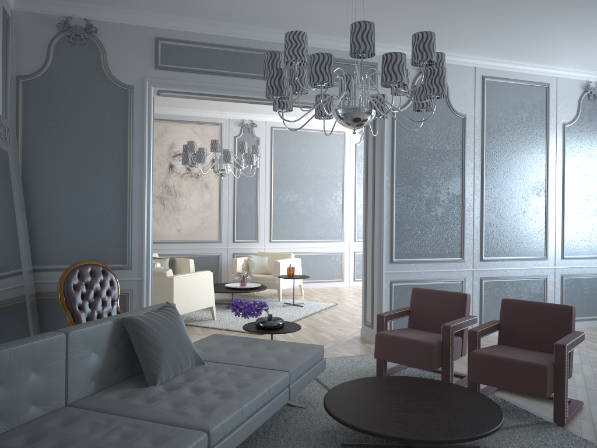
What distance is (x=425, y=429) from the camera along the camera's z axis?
2.29m

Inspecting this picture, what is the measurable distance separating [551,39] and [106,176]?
395 cm

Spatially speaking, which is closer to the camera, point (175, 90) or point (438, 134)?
point (175, 90)

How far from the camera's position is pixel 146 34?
4090mm

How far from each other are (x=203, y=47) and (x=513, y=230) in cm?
349

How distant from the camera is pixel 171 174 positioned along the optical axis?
7.71 meters

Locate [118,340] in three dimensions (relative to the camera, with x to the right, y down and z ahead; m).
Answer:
(-0.87, 0.61, 2.49)

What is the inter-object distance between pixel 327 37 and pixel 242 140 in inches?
147

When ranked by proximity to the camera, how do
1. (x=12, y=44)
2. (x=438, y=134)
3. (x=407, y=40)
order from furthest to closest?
(x=438, y=134), (x=407, y=40), (x=12, y=44)

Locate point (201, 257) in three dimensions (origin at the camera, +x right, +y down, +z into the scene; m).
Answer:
(-1.47, 0.65, 7.85)

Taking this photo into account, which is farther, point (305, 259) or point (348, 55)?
point (305, 259)

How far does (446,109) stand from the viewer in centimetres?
499

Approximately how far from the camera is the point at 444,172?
16.4 feet

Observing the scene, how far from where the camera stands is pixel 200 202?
309 inches

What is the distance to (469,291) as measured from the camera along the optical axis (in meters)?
5.08

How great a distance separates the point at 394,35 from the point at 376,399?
313cm

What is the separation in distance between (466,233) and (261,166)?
3.92 meters

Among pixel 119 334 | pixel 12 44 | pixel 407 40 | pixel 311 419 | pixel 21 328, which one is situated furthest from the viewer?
pixel 407 40

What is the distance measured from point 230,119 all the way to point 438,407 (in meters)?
6.21

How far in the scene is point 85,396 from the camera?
2.29 m

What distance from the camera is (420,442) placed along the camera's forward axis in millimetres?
2179

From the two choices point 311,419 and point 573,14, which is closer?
point 311,419

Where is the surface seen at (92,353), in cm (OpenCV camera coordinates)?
(-93, 63, 234)
